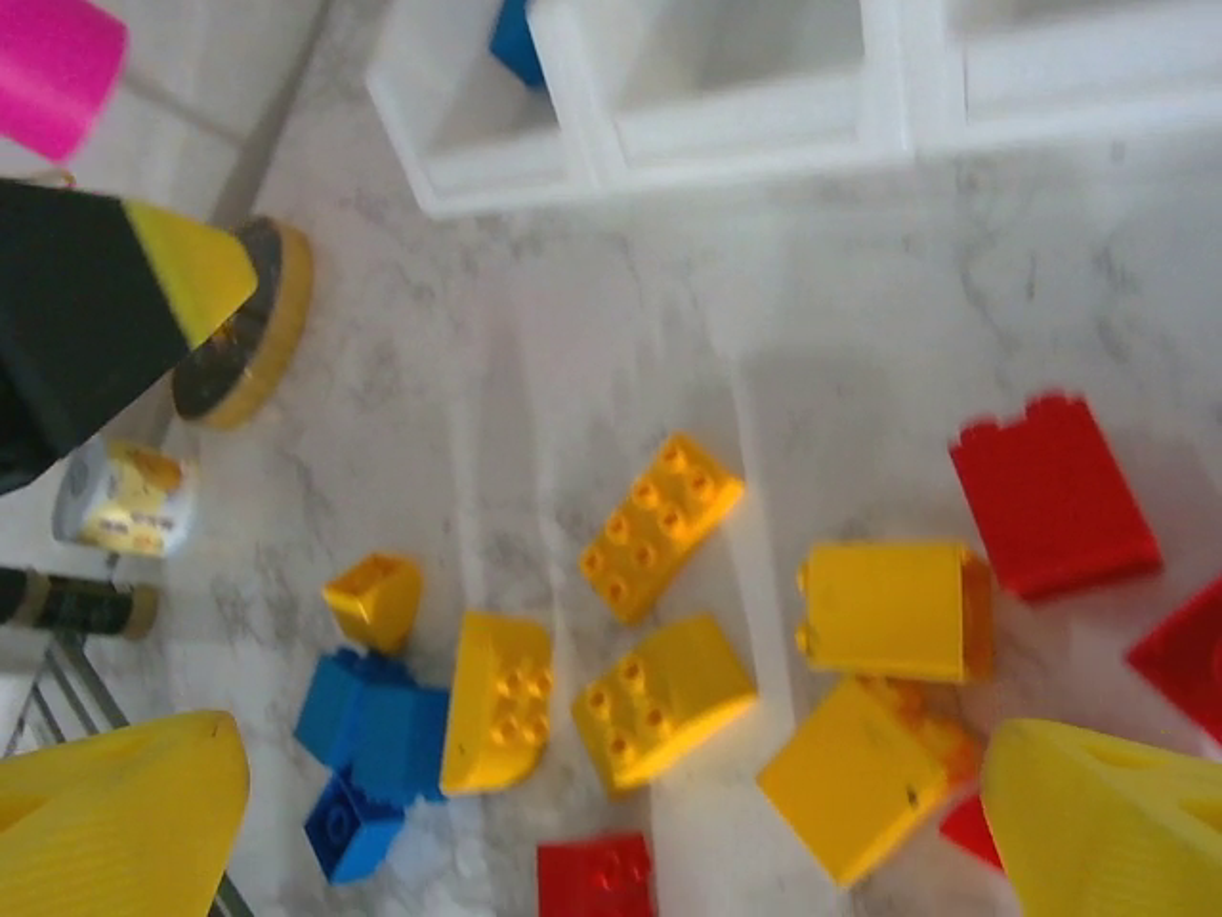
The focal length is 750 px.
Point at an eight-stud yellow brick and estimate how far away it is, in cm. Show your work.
Pixel: (684, 495)
Endpoints: (600, 595), (712, 459)
Apparent size = sqrt((712 - 600)**2 + (595 - 459)**2) = 176 px
Real size ~ 6.2 cm
Distance from the camera = focal length * real size / apparent size = 750 * 6.2 / 176 = 26.4 cm
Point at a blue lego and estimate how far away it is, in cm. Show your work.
Pixel: (354, 830)
Endpoints: (313, 811), (383, 858)
Apparent size = sqrt((383 - 313)**2 + (858 - 811)**2) = 84 px
Real size ~ 3.6 cm
Distance from the camera = focal length * real size / apparent size = 750 * 3.6 / 84 = 32.1 cm
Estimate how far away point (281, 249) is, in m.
0.489
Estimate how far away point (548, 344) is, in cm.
33.4
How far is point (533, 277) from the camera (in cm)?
35.2
